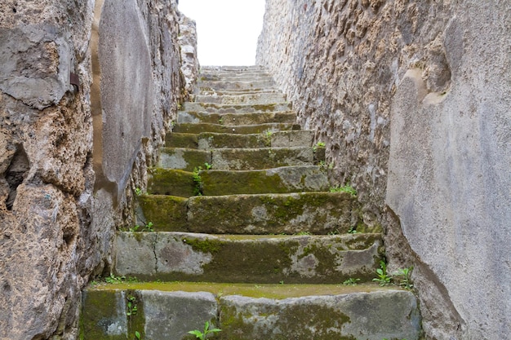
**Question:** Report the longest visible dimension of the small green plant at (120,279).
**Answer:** 0.13m end to end.

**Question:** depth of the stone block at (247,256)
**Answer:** Looks like 2.14m.

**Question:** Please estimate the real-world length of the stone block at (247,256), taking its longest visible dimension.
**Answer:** 1.08m, roughly.

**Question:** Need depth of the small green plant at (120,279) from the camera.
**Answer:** Close to 2.03m.

